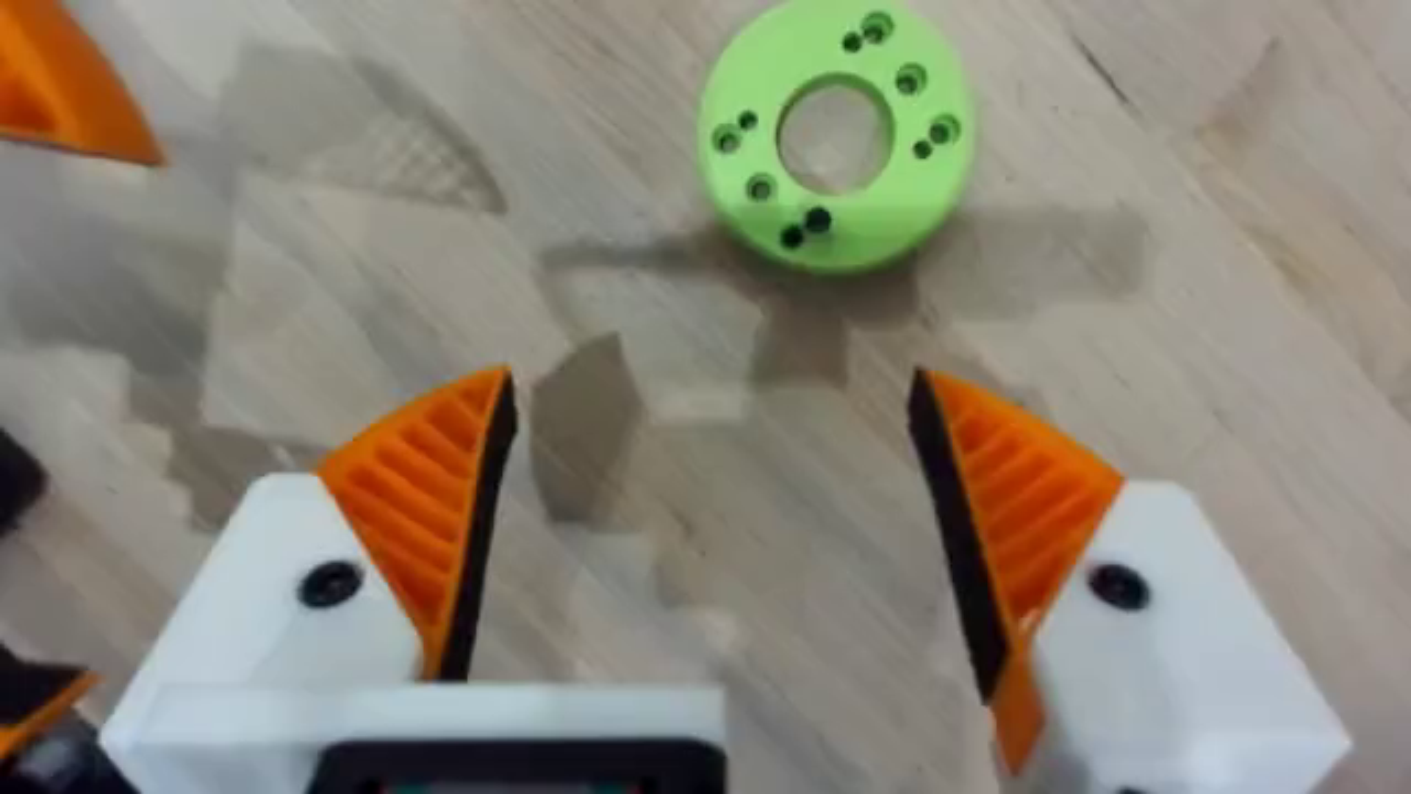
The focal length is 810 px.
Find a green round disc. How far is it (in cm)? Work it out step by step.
Pixel: (816, 45)
Edges: (699, 136), (973, 136)
Size in the image = 973 - 699 = 274 px
Physical size ≈ 8.7 cm
Distance = focal length · physical size / size in the image = 810 · 8.7 / 274 = 25.7 cm
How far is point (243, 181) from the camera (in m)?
0.288
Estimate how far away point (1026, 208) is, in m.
0.277
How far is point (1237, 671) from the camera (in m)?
0.121
